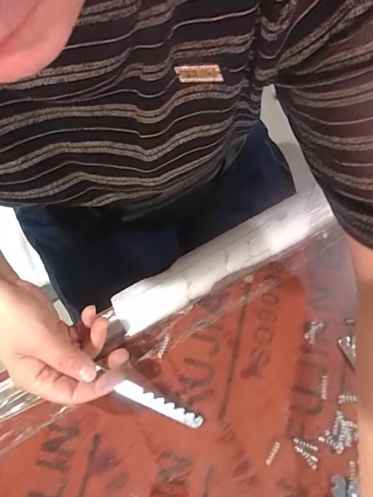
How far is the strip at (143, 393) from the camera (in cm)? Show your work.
Opposite edges: (96, 369), (200, 426)
Physical span ≈ 10.7 cm
Span in pixels = sqrt((200 - 96)^2 + (426 - 369)^2) = 119 px
Focal length ≈ 390 px
Distance = focal length * physical span / span in pixels = 390 * 10.7 / 119 = 35.1 cm
